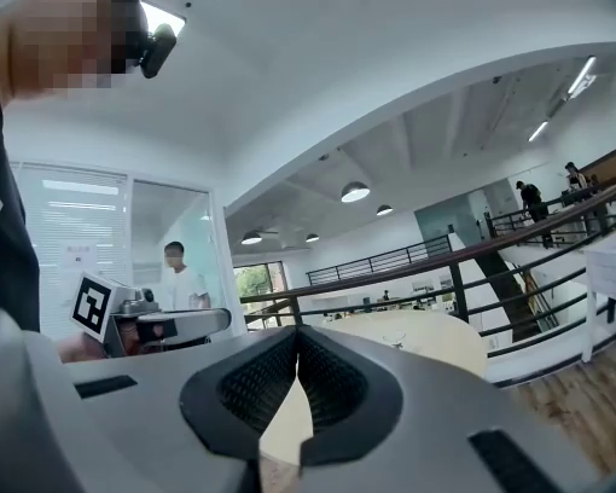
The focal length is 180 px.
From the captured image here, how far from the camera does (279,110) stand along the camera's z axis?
1.745m

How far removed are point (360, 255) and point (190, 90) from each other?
7556 mm

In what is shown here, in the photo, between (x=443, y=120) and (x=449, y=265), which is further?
(x=443, y=120)

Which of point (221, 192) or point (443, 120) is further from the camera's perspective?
point (443, 120)

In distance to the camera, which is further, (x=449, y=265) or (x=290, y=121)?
(x=290, y=121)

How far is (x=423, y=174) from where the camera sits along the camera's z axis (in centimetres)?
579.8

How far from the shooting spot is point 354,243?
775.4 cm

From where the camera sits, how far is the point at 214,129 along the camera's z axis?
2.239 metres

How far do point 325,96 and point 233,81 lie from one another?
1.302 meters

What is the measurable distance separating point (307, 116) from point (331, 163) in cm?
316.0

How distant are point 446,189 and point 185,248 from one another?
7610 millimetres

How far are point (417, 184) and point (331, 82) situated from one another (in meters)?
6.022

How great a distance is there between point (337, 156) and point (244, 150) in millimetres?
2841

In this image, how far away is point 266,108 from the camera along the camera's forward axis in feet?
6.124

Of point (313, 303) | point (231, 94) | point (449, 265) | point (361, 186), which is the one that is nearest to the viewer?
point (449, 265)

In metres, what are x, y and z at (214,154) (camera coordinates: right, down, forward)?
(-1.332, -1.306, 2.201)

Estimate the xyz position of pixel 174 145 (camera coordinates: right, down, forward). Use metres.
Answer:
(-1.648, -1.227, 1.717)

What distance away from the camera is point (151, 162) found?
1.468 meters

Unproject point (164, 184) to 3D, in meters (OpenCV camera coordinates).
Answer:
(-1.548, -0.653, 1.568)

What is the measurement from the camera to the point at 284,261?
8.157 m

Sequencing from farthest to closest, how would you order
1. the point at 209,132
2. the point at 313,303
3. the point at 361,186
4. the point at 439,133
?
the point at 313,303
the point at 439,133
the point at 361,186
the point at 209,132

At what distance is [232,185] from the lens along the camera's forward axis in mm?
2177

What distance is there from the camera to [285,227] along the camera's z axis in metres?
5.745
